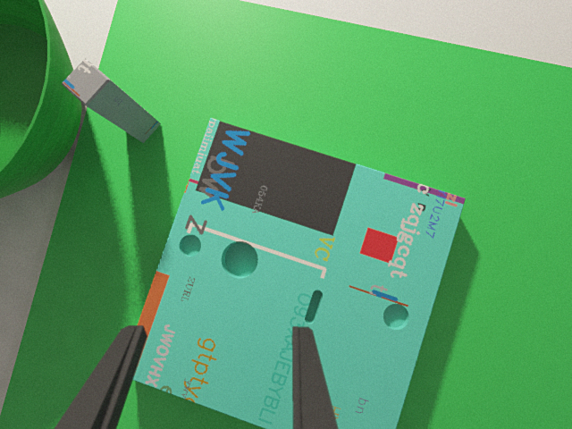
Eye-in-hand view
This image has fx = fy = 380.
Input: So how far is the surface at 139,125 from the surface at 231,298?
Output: Approximately 0.108 metres
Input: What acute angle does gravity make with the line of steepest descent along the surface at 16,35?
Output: Approximately 90°
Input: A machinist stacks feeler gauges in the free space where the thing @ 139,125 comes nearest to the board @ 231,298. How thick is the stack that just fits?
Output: Approximately 0.033 metres
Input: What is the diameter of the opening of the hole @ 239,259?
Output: Approximately 0.020 metres
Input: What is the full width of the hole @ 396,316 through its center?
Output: Approximately 0.013 metres
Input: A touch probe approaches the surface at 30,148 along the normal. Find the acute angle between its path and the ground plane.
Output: Approximately 16°
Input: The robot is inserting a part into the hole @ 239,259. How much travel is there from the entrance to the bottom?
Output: Approximately 0.010 metres
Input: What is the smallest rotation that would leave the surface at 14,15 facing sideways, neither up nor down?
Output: Approximately 23°
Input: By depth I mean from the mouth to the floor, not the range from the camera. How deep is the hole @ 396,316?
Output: Approximately 0.005 metres
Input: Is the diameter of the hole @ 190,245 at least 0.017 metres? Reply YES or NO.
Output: NO
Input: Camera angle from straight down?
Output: Approximately 5°
